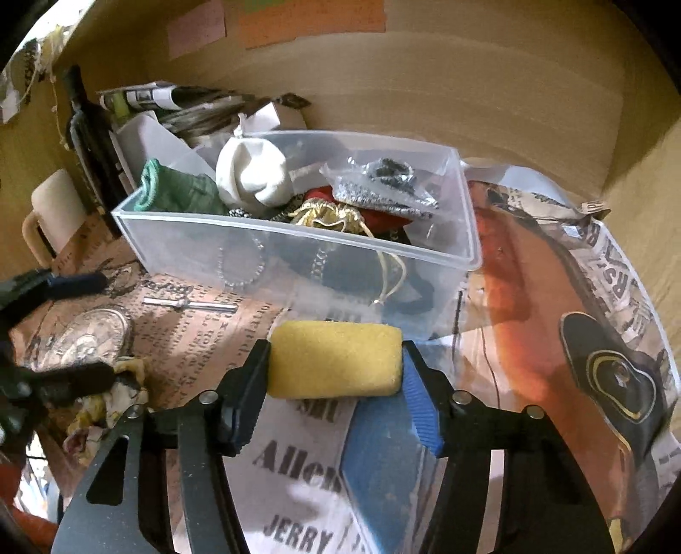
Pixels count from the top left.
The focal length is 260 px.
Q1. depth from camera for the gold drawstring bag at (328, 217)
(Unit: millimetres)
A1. Around 151mm

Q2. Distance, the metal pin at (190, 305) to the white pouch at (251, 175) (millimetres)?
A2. Around 114mm

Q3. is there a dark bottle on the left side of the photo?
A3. yes, there's a dark bottle standing over on the left.

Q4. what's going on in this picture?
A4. a black gripper is holding a yellow block over a printed surface, with a clear plastic bin of small bags and other bits behind it.

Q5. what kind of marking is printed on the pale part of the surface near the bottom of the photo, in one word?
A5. lettering

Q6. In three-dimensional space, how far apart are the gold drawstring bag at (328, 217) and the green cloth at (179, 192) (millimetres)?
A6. Around 132mm

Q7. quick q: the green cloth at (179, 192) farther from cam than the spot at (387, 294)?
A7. Yes

